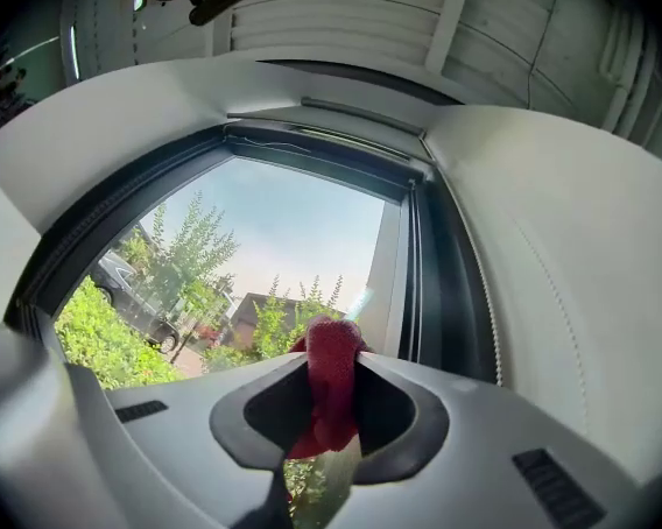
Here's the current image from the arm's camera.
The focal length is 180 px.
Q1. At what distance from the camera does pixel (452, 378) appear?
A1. Looks like 5.9 cm.

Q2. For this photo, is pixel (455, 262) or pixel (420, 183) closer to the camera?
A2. Pixel (455, 262), by the look of it.

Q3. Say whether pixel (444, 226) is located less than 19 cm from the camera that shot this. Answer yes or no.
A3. No.

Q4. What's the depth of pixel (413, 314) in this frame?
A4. I'd say 21.2 cm.

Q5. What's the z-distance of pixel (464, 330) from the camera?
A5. Close to 15.6 cm.

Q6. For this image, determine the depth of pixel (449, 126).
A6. The camera is 47.4 cm from pixel (449, 126).

